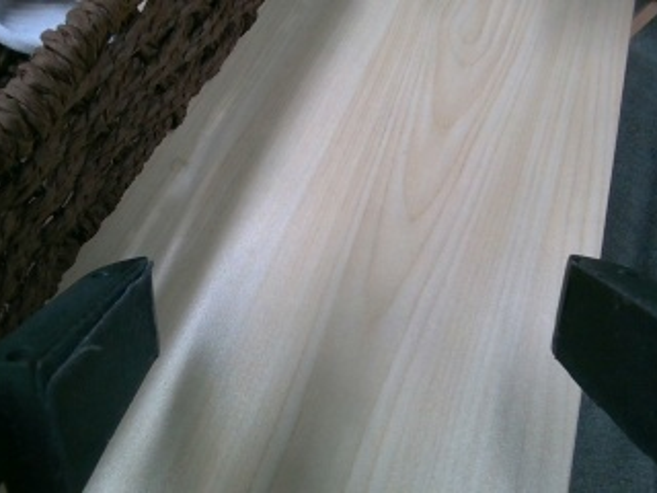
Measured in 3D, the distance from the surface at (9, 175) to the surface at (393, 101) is 13.3cm.
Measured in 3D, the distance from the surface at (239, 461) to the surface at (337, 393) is 3.3cm.
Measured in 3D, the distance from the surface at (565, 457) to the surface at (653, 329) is 8.2cm.
